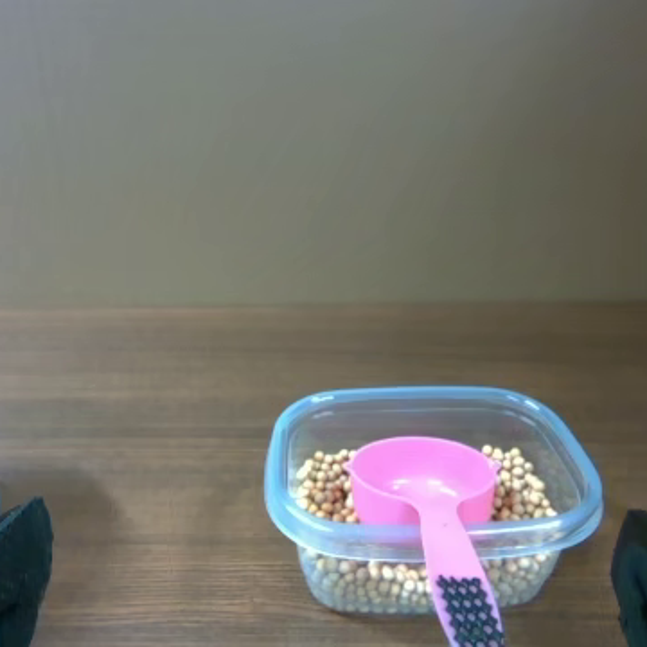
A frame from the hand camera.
> If the camera stays put, does the pink scoop near (421, 477) need to go right or left to end up horizontally centred?
left
> If we drive the gripper forward 100 mm, do the fingertips go past the point where they'd be even with the pink scoop near (421, 477)? (yes/no)
No.
